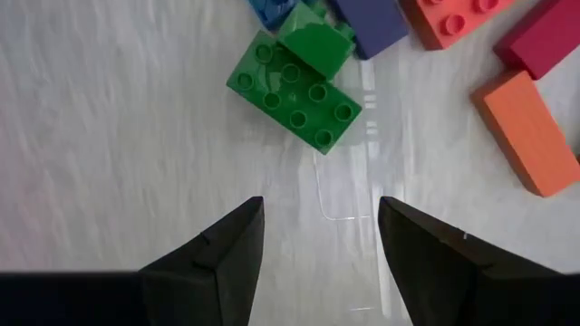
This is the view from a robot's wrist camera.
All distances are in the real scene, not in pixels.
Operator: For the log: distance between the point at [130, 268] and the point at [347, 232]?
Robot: 15.4 cm.
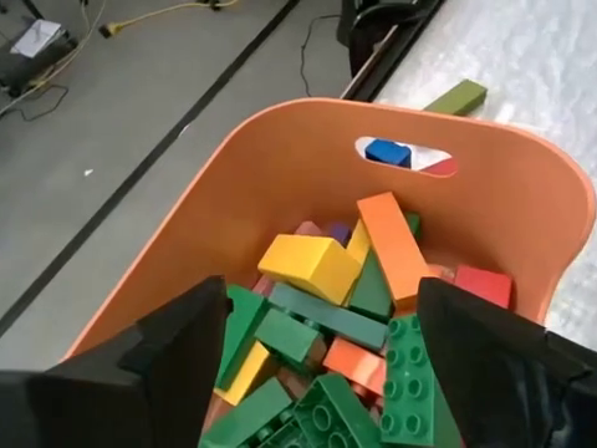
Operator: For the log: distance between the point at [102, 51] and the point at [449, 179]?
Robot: 281.3 cm.
